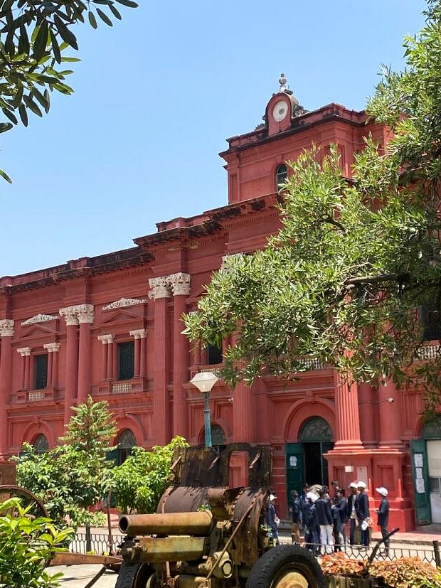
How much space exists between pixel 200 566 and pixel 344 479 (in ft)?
50.4

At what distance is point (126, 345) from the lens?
1213 inches

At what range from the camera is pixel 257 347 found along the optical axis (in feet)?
33.4

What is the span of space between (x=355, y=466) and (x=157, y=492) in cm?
740

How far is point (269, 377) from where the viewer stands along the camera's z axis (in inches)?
1005

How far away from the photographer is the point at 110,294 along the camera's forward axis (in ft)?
102

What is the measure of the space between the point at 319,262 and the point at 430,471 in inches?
520

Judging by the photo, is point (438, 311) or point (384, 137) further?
point (384, 137)

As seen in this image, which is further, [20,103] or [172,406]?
[172,406]

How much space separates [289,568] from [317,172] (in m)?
5.90

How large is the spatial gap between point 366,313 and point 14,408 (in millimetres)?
26640

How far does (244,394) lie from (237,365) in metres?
3.04

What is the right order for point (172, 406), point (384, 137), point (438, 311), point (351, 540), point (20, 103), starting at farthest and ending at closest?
point (172, 406), point (384, 137), point (351, 540), point (438, 311), point (20, 103)

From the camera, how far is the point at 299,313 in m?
9.61

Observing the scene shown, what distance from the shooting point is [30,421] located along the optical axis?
1329 inches

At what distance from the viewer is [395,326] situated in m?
10.0

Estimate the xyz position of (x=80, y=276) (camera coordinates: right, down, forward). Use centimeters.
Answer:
(-537, -68, 3189)

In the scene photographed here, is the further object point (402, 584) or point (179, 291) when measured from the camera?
point (179, 291)

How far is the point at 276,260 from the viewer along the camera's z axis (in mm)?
10808

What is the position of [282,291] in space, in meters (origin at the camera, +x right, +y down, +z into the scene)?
(0.74, -0.03, 9.83)

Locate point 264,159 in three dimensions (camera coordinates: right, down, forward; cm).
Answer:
(141, -432, 2656)

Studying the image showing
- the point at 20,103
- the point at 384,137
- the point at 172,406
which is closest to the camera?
the point at 20,103

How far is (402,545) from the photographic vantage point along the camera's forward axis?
1967 cm
